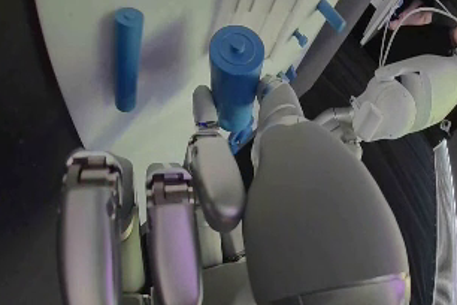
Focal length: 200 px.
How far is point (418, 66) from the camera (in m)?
0.276
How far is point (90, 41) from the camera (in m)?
0.077
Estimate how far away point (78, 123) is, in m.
0.098
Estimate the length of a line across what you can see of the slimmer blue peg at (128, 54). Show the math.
Actual span ≈ 4.9 cm
Edges: (128, 8), (128, 111)
Span in the image = 111 − 8 = 103 px
